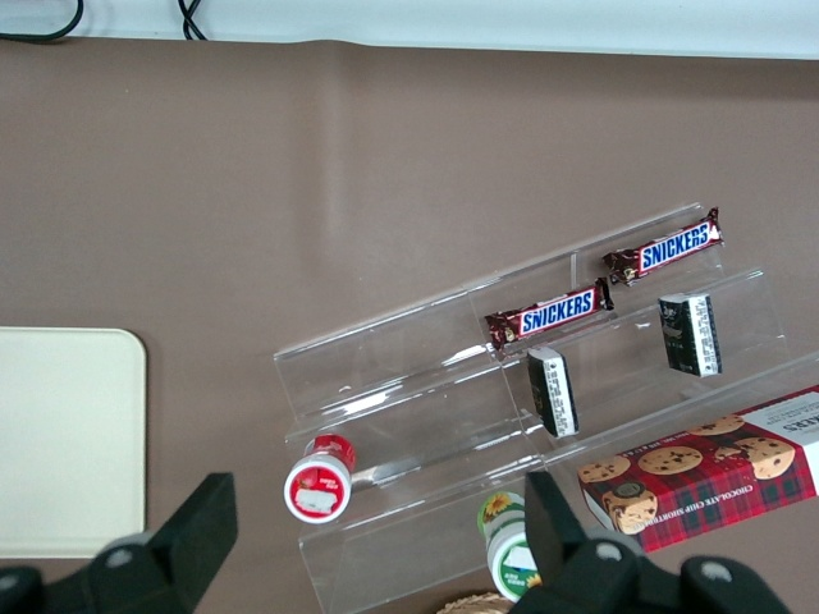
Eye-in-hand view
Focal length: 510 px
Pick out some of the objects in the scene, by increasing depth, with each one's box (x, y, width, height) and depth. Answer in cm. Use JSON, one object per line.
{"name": "white bottle red cap", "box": [284, 435, 70, 89], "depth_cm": 40.6}
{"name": "small black white box", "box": [529, 347, 49, 90], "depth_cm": 44.2}
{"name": "brown candy bar", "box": [485, 278, 128, 71], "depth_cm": 50.3}
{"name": "brown candy bar", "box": [603, 209, 120, 76], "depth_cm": 53.0}
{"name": "clear plastic organizer", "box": [275, 205, 512, 409], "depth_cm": 58.8}

